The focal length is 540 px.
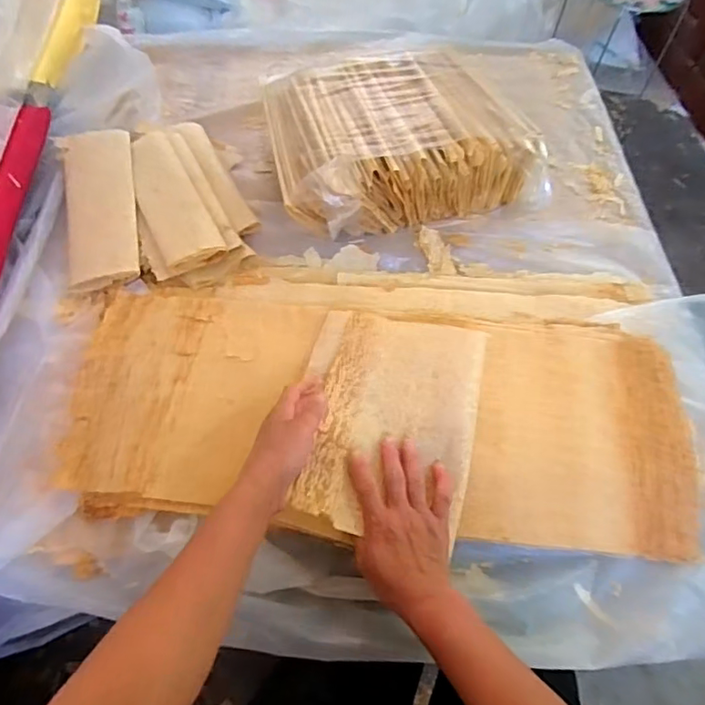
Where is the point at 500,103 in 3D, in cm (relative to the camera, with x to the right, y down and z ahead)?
(22.2, -37.4, 80.5)

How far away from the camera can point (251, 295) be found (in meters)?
0.733

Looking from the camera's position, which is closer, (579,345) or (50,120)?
(579,345)

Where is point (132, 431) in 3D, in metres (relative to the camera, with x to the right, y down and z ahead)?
(-0.242, 0.087, 0.592)

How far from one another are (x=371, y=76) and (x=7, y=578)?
0.804 m

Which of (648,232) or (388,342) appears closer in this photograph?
(388,342)

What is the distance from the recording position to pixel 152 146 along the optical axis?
2.693ft

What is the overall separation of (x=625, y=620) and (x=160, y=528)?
48.7 cm

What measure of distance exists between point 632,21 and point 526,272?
1549mm

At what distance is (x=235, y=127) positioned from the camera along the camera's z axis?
0.929m

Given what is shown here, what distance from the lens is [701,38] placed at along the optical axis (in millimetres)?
1634

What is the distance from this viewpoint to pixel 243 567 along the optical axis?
445 millimetres

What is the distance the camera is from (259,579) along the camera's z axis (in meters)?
0.542

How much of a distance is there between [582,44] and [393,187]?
1.466 metres

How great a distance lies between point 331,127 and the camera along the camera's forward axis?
0.790 m

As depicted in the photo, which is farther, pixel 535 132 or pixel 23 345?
pixel 535 132

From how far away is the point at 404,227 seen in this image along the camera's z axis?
82.5cm

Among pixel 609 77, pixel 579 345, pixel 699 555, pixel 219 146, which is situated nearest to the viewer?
pixel 699 555

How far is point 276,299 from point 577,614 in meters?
0.504

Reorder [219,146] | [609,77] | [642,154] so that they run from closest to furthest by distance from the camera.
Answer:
[219,146], [642,154], [609,77]

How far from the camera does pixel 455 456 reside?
1.920ft

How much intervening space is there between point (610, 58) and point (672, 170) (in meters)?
0.568

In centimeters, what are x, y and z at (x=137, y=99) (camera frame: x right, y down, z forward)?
(-36.9, -43.3, 92.0)
